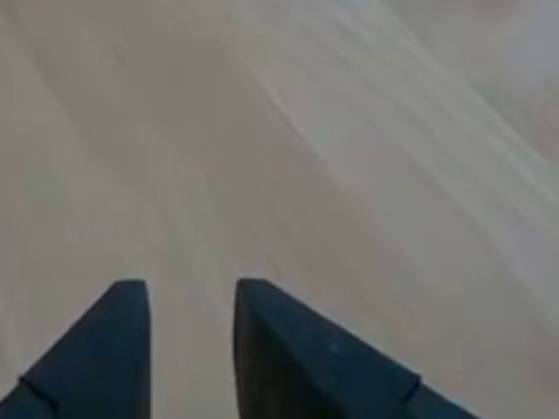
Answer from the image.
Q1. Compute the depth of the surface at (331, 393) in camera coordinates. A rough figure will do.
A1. 7 centimeters

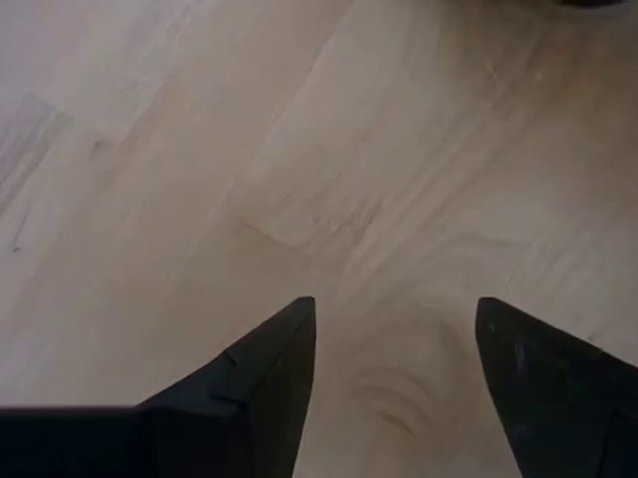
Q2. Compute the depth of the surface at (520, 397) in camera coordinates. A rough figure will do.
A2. 8 centimeters

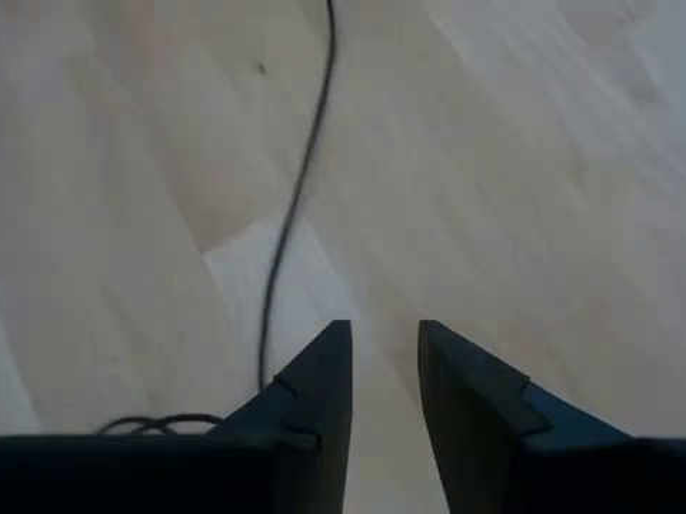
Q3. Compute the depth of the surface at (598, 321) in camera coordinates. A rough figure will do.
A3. 16 centimeters

